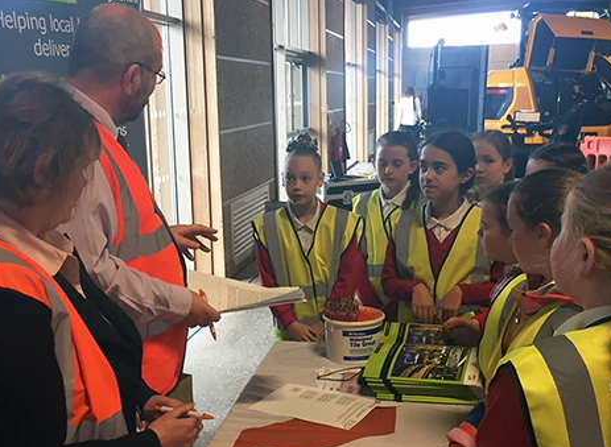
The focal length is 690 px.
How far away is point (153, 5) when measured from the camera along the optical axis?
4.42 m

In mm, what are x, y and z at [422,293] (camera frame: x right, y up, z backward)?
(410, -245, -2412)

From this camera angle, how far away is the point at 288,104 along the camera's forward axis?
7942mm

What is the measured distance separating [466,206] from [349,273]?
0.51 m

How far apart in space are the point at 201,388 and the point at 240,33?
2.95 metres

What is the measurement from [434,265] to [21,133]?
1.79 metres

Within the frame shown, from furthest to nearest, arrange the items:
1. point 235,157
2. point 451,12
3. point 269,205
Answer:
point 451,12 → point 235,157 → point 269,205

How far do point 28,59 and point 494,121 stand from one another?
9.79 meters

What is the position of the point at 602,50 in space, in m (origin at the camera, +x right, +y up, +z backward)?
(4.32, 2.51, -10.24)

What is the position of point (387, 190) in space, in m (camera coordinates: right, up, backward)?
(0.37, 0.15, -3.14)

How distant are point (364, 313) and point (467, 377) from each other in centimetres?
40

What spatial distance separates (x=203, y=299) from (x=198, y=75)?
3.12m

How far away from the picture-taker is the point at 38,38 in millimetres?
2639

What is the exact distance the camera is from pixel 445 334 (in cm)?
198

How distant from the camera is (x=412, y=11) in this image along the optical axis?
823 inches

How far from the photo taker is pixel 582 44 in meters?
10.2

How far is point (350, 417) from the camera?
1.64 m

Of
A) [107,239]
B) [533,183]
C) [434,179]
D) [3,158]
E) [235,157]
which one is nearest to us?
[3,158]

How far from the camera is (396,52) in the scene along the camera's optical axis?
19861 millimetres

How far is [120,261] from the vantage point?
1.81 meters

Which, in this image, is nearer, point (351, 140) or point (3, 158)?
point (3, 158)

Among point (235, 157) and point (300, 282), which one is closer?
point (300, 282)

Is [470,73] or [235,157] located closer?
[235,157]
